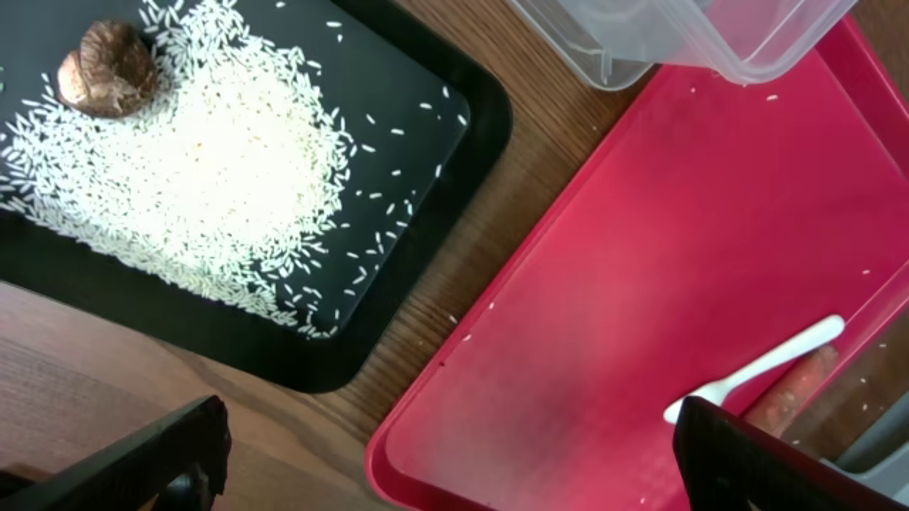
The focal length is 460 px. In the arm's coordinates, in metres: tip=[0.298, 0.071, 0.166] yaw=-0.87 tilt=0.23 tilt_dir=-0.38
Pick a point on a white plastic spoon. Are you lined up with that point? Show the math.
White plastic spoon: pixel (825, 331)
Going straight down, the gripper lands at: (390, 211)
Offset right in the picture: about 0.335 m
Offset up in the picture: about -0.110 m
Picture right, in the arm's axes = (cos(yaw), sin(yaw)) = (cos(-0.87), sin(-0.87)) = (0.645, -0.764)
Picture up, in the arm's axes = (-sin(yaw), cos(yaw)) = (0.764, 0.645)
Move = offset right * picture right + offset up * picture up = 0.335 * (0.645, -0.764) + (-0.110) * (0.764, 0.645) = (0.132, -0.327) m
Goal = tip + move = (0.298, 0.071) + (0.132, -0.327) = (0.430, -0.256) m
Length of the move = sqrt(0.132^2 + (-0.327)^2) = 0.353 m
Lined up (within 0.02 m)? 0.353 >= 0.02, so no
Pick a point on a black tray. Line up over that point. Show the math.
Black tray: pixel (49, 263)
Going straight down, the gripper lands at: (390, 211)
Offset right in the picture: about -0.166 m
Offset up in the picture: about -0.015 m
Picture right, in the arm's axes = (cos(yaw), sin(yaw)) = (cos(-0.87), sin(-0.87)) = (0.645, -0.764)
Picture up, in the arm's axes = (-sin(yaw), cos(yaw)) = (0.764, 0.645)
Move = offset right * picture right + offset up * picture up = -0.166 * (0.645, -0.764) + (-0.015) * (0.764, 0.645) = (-0.119, 0.117) m
Goal = tip + move = (0.298, 0.071) + (-0.119, 0.117) = (0.179, 0.188) m
Length of the move = sqrt((-0.119)^2 + 0.117^2) = 0.167 m
Lined up already (within 0.02 m)? 0.167 >= 0.02, so no
